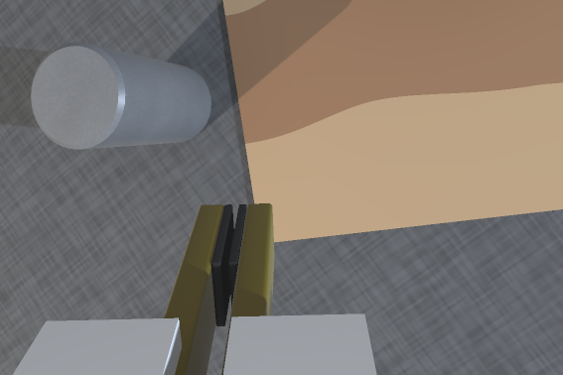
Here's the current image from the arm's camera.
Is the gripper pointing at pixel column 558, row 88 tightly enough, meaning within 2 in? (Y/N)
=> N
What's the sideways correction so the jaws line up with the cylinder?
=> For the cylinder: 1.7 in left.
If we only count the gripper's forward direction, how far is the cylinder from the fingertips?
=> Around 3.1 in to go.
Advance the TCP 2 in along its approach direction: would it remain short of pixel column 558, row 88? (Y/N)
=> Y
